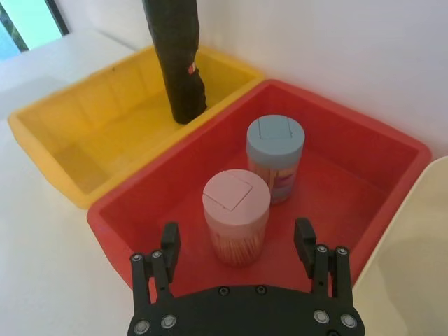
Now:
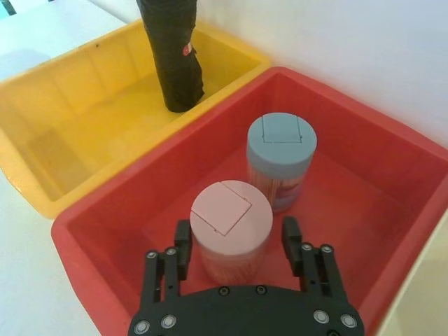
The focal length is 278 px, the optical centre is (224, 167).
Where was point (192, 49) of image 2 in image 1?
[196, 68]
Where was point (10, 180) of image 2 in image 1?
[48, 180]
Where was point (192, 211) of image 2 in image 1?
[204, 194]
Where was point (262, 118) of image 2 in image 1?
[258, 120]
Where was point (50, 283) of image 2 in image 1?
[80, 271]
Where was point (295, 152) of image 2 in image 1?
[287, 145]
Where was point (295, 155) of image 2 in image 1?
[286, 147]
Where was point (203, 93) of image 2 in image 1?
[206, 106]
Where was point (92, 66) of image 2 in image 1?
[109, 87]
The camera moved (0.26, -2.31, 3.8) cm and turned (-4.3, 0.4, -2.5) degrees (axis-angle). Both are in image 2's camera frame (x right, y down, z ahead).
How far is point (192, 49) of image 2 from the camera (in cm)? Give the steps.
In image 1: (196, 68)
Lens distortion: small
With the camera's turn undone = (196, 68) rotated by (4.3, -0.4, 2.5) degrees = (198, 43)
Shift in x = 198 − 192 = 6 px, too small to triangulate
Depth ≈ 29.1 cm
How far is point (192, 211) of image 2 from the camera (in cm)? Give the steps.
In image 1: (204, 194)
Lens distortion: small
With the camera's turn undone = (204, 194) rotated by (4.3, -0.4, 2.5) degrees = (201, 172)
Shift in y = 172 − 211 = -39 px
Pixels from centre = 172 − 167 = 5 px
Depth = (focal length × move down − pixels from centre × move ahead) / shift = (278 × (-2.31) − 5 × 3.8) / (-39) = (-642.18 − 19) / (-39) = -661.18 / (-39) = 17.0 cm
